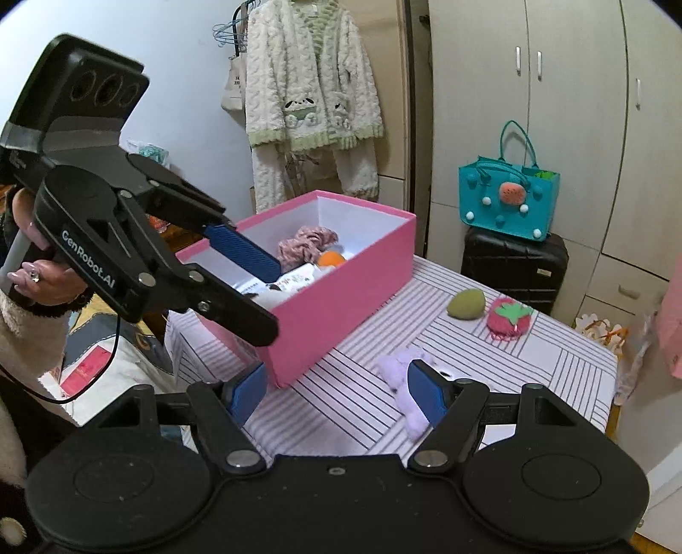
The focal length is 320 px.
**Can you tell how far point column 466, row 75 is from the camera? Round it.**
80cm

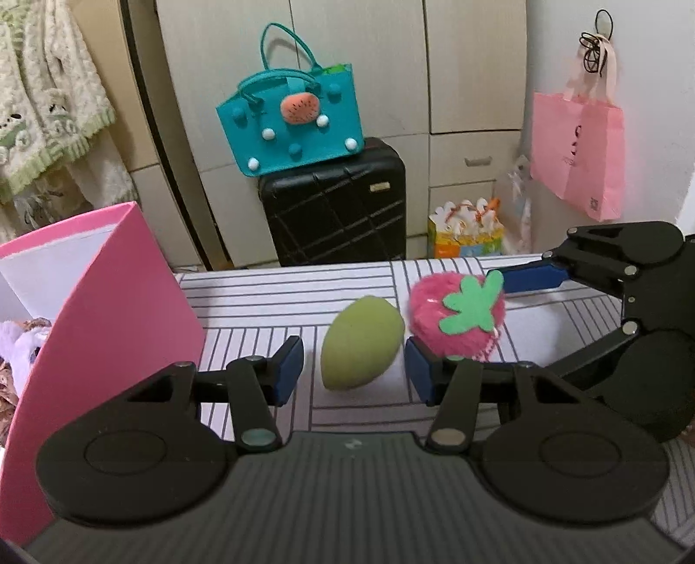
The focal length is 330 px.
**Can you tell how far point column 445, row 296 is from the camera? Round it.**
17cm

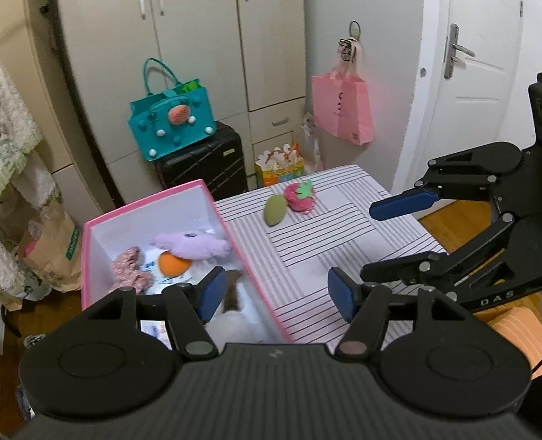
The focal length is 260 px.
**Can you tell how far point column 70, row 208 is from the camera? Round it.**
102cm

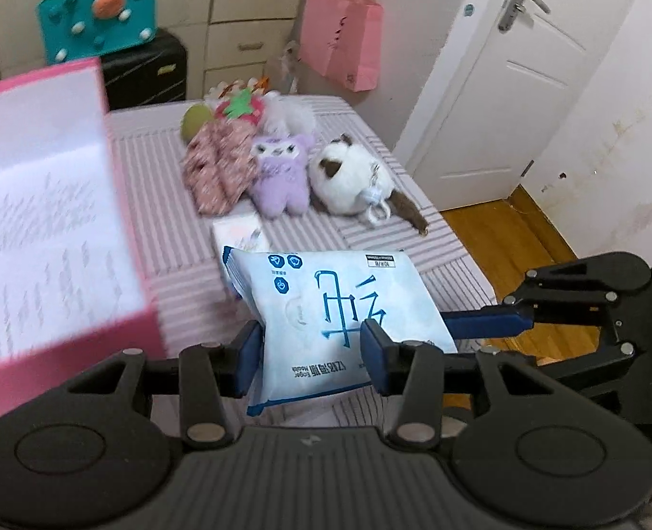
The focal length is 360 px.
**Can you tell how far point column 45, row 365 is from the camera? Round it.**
12cm

